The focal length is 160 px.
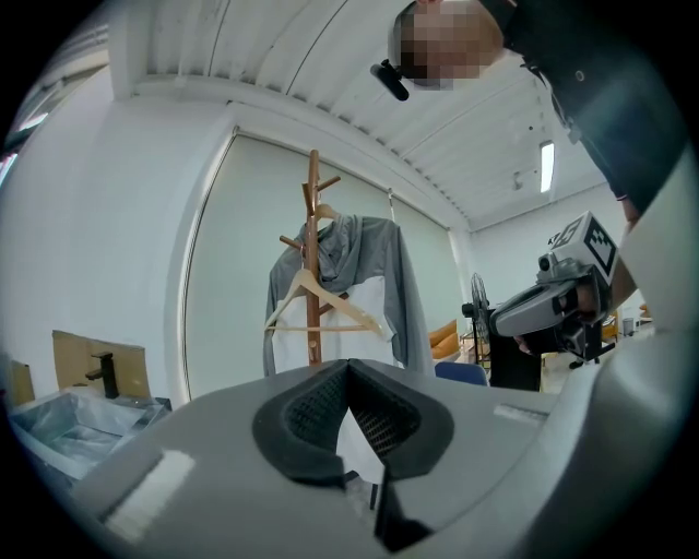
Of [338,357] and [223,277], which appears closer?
[338,357]

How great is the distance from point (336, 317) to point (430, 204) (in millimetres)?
2599

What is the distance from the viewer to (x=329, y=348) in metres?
0.429

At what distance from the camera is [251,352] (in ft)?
2.562

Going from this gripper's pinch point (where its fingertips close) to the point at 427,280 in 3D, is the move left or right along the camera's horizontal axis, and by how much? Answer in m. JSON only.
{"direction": "right", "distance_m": 0.989}

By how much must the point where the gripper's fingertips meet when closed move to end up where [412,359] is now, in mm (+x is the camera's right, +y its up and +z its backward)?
(108, -98, -168)

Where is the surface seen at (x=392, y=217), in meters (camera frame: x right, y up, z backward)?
(0.503, 0.709, -1.833)

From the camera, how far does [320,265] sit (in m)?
0.425

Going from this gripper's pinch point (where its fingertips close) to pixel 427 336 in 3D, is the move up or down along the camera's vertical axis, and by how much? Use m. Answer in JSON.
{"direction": "down", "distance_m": 0.057}

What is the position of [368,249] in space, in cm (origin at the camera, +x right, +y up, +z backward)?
(4.4, 6.7, -37.6)

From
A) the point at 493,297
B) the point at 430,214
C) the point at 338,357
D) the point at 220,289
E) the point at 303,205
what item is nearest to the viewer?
the point at 338,357

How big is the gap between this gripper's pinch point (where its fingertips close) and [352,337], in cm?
29.1

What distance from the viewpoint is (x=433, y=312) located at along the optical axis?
6.304 feet

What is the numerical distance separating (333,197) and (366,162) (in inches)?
24.77

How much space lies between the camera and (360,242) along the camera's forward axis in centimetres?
39.4

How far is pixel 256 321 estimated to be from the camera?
83.5 centimetres

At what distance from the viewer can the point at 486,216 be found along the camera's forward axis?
9.618ft

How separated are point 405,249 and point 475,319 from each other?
66.86 inches

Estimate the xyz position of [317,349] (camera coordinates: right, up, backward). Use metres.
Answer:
(-0.078, -0.173, -0.375)

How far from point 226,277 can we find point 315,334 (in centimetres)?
73.7

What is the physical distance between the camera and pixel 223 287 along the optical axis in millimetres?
773

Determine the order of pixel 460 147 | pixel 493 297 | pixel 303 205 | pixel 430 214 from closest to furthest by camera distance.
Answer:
pixel 303 205 < pixel 460 147 < pixel 430 214 < pixel 493 297

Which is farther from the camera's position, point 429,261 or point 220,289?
point 429,261

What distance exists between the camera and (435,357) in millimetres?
1278

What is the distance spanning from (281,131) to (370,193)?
107.7 cm

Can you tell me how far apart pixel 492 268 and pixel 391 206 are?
2.750 meters
